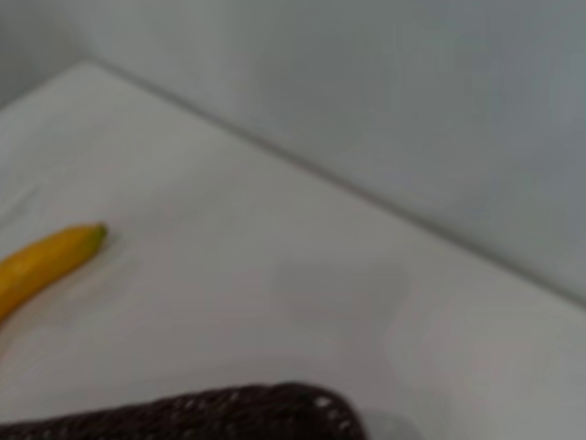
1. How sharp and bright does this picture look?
Blurry and rather dim
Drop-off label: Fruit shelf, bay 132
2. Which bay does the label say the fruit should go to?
The label says the fruit should go to bay 132.
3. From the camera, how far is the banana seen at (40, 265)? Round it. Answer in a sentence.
The depth is 48 cm.
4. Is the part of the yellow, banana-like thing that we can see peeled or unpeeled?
The part in view looks unpeeled.
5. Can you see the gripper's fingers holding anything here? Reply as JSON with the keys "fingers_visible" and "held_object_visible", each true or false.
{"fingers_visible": false, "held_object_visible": false}
